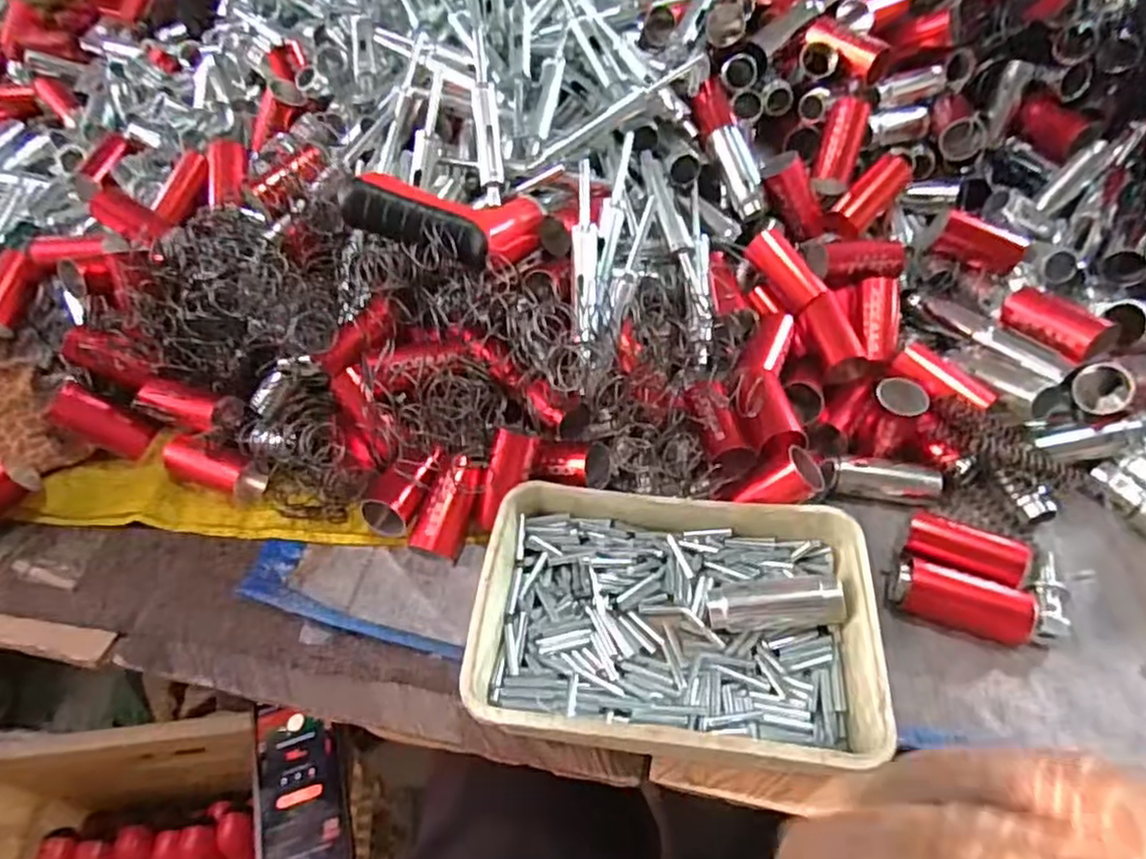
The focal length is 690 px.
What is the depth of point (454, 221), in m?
0.45
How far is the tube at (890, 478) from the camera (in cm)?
43.5
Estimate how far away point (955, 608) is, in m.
0.36
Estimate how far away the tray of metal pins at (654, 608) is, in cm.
36.7
